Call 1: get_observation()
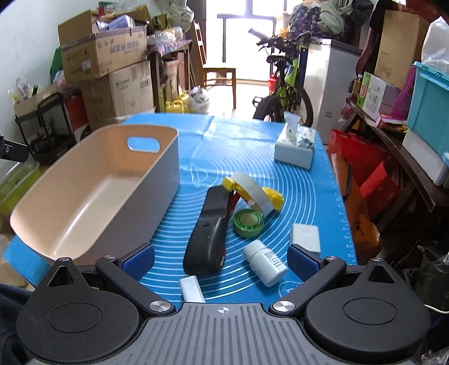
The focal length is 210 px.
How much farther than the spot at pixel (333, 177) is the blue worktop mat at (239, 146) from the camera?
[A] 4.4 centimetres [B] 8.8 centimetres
B
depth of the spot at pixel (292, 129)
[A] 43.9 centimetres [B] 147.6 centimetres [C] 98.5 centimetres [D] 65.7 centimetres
A
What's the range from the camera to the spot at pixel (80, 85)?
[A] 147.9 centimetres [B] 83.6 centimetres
B
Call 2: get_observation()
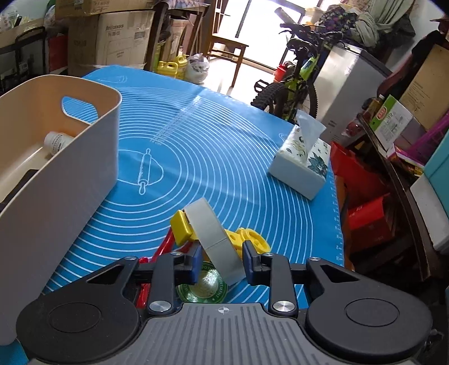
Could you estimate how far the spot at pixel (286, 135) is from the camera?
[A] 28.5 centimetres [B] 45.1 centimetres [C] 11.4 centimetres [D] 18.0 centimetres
B
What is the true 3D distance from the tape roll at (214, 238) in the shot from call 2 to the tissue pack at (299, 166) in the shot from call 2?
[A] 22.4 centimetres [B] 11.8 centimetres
A
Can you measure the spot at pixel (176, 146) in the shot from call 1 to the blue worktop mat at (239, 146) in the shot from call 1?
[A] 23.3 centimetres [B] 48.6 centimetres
A
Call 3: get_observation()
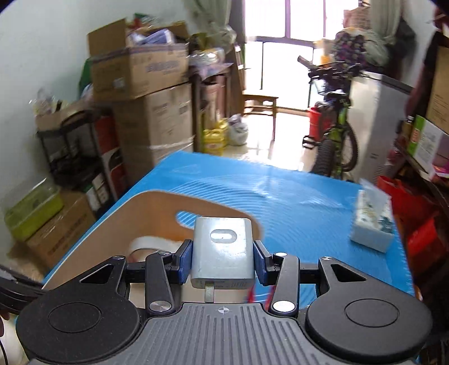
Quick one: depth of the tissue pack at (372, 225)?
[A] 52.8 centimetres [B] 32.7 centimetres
B
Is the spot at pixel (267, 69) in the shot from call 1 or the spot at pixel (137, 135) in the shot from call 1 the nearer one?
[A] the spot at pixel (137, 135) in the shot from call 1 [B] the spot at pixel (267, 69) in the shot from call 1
A
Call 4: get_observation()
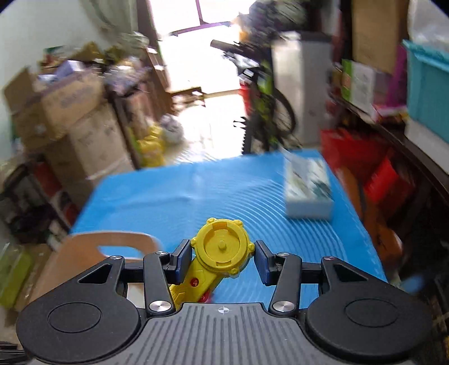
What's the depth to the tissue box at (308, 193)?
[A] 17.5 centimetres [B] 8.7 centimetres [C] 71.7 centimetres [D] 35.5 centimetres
D
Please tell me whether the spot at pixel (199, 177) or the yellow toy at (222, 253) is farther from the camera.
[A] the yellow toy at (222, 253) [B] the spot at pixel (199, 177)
B
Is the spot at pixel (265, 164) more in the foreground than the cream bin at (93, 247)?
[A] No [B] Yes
A
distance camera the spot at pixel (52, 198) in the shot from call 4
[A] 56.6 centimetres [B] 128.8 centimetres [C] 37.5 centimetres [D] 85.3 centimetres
D
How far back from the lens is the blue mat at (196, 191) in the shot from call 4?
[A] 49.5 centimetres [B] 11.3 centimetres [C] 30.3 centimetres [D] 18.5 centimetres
A
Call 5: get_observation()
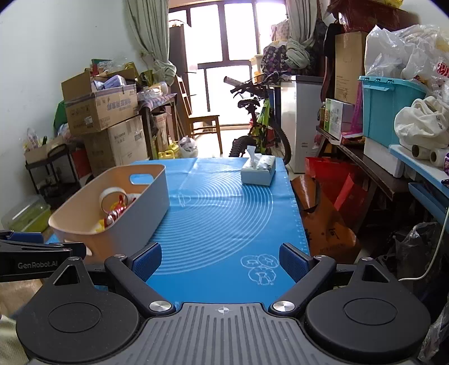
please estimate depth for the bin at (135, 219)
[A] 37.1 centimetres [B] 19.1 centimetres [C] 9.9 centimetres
A
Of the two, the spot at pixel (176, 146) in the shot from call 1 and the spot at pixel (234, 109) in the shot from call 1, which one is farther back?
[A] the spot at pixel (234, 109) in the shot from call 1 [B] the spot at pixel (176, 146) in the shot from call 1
A
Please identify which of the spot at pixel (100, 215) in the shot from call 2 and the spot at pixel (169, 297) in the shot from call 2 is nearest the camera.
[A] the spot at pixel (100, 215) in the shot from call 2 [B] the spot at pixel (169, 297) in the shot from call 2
B
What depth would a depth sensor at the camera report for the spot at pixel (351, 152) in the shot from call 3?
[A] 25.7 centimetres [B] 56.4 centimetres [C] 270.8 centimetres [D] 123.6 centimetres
D
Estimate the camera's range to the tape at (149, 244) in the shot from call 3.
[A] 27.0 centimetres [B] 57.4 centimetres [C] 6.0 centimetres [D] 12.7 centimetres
A
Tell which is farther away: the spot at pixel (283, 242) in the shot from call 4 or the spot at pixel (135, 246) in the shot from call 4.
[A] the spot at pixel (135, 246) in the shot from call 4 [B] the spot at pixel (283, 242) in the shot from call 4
B
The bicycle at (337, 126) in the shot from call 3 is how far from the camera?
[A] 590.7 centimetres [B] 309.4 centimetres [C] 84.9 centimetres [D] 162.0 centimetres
C
